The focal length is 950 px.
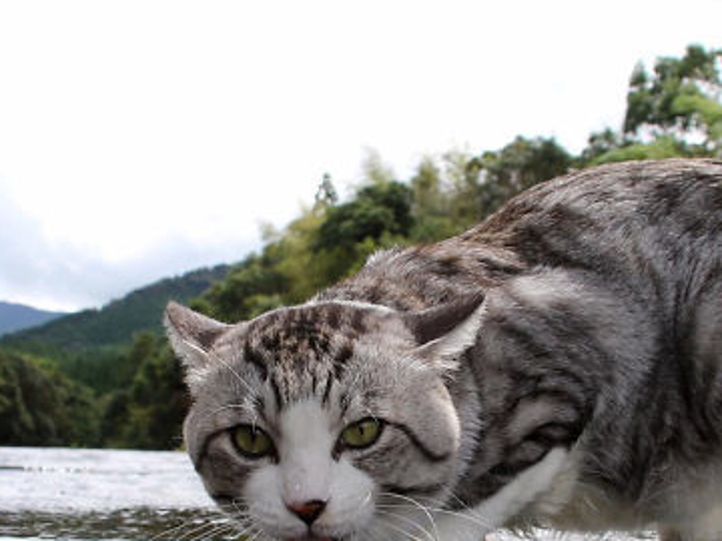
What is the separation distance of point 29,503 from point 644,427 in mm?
4040

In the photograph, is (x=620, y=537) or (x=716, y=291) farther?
(x=620, y=537)

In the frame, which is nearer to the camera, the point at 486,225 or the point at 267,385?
the point at 267,385

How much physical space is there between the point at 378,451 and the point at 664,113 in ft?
121

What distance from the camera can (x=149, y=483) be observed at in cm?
852

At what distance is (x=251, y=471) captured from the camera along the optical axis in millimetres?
2796

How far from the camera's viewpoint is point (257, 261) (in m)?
51.4

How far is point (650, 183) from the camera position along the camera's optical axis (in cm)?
393

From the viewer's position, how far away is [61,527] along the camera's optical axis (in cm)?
437

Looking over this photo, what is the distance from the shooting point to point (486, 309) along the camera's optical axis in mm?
3333

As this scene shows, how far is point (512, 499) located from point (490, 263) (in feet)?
3.30

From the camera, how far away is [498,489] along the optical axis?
310 cm

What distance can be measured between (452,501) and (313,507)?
68 centimetres

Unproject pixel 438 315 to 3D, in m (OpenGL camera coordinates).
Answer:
(0.24, -0.14, -2.95)

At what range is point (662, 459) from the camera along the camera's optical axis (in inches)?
139

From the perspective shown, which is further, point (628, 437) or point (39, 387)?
point (39, 387)

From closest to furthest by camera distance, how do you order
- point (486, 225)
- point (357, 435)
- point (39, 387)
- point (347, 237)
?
point (357, 435) → point (486, 225) → point (347, 237) → point (39, 387)

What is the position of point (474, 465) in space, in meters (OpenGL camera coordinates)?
(0.37, -0.64, -3.08)

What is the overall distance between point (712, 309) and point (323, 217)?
39.9 meters

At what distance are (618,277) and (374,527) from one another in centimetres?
149

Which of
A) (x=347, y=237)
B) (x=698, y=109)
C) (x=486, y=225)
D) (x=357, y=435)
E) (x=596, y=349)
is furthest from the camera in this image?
(x=347, y=237)

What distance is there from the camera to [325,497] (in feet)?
8.35

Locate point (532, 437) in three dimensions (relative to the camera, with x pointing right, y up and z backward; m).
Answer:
(0.58, -0.57, -3.19)
